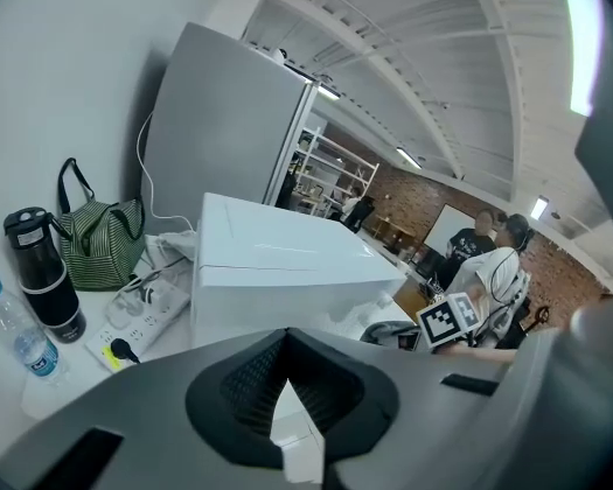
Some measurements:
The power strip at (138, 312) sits 25.6 cm from the camera.
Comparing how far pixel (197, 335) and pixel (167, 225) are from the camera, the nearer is pixel (197, 335).
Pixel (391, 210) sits 459.0 cm from the camera.
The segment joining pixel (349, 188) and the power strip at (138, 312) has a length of 436.2 cm.
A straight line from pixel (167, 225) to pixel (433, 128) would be 395.9 cm long.
